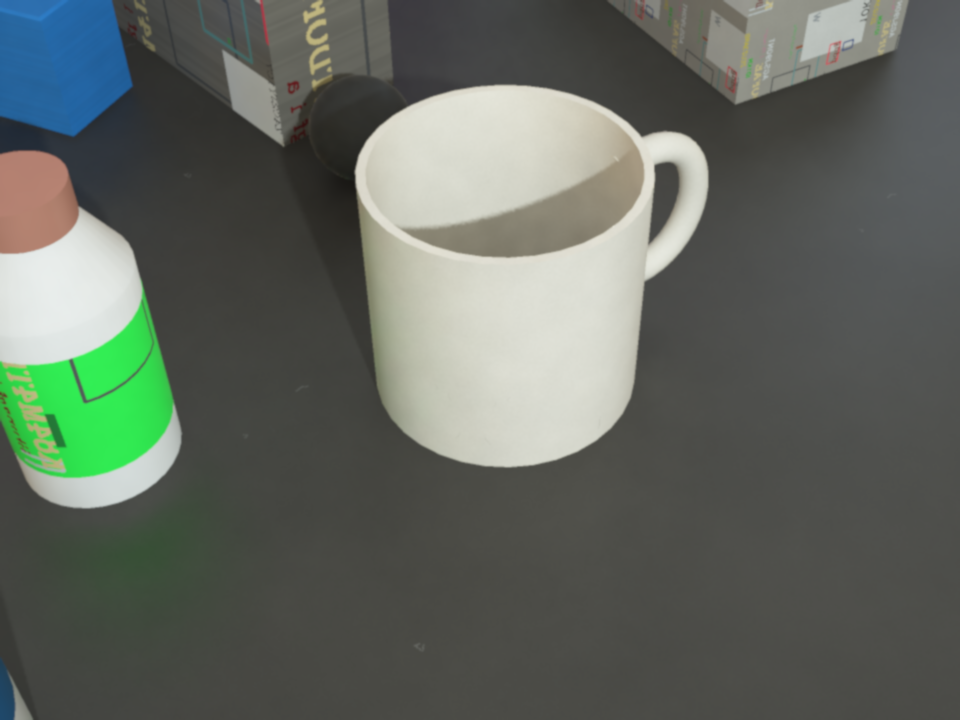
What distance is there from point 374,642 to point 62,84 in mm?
298

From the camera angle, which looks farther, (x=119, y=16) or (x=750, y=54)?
(x=119, y=16)

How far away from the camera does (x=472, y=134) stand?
427 millimetres

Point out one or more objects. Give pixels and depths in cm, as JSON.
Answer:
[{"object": "mug", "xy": [515, 320], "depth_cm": 36.9}]

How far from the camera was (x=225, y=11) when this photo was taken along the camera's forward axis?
52.3cm

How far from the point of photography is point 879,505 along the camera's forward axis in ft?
1.318

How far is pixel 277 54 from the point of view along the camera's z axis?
20.26 inches

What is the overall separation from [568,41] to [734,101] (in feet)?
0.296

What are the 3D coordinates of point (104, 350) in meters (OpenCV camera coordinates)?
(-0.109, -0.003, 0.367)

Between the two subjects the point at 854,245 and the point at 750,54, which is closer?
the point at 854,245

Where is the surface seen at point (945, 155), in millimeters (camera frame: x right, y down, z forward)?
(197, -86, 534)

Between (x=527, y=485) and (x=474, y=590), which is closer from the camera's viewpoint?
(x=474, y=590)

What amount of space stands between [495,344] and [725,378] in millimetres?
106

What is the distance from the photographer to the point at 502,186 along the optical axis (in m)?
0.444

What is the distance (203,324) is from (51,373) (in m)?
0.107

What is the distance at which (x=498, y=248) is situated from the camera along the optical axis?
46.4 centimetres

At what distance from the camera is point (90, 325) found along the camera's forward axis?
1.175 feet

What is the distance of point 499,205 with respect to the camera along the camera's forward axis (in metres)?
0.450
